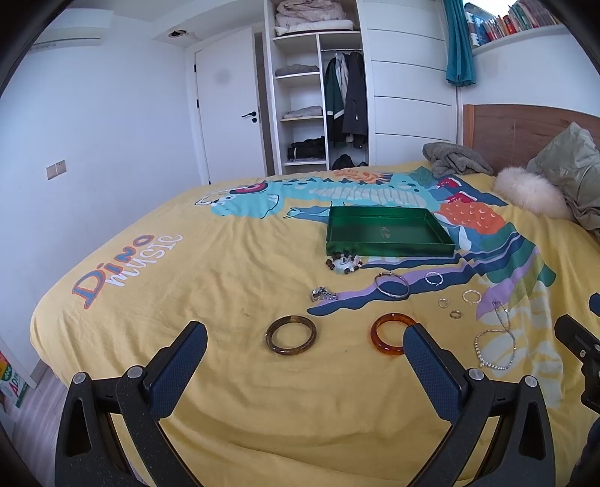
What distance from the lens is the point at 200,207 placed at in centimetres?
89.0

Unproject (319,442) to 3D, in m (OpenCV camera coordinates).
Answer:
(0.016, 0.204, 0.190)

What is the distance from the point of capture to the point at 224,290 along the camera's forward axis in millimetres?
428

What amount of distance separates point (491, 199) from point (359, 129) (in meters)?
1.25

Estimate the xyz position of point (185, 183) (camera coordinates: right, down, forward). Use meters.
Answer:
(-1.323, -0.794, 2.234)

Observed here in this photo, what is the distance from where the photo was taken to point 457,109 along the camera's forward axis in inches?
48.26

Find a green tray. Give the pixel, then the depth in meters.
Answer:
(390, 248), 0.472 meters

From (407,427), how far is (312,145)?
1921 millimetres

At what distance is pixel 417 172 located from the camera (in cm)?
107.0

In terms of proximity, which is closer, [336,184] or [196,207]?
[196,207]

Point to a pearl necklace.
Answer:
(495, 345)

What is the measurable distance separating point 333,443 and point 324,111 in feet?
6.16

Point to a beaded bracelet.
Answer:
[344,262]

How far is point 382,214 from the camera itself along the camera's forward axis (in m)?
0.65

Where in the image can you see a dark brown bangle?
(291, 334)

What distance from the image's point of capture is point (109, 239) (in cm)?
134.9

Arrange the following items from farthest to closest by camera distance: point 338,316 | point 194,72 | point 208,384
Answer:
point 194,72 → point 338,316 → point 208,384

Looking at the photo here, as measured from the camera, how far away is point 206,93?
6.195ft

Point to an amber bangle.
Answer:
(392, 333)

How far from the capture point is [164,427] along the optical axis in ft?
0.61

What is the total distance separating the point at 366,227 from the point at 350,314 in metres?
0.31

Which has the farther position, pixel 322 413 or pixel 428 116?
pixel 428 116

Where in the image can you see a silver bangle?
[392,286]
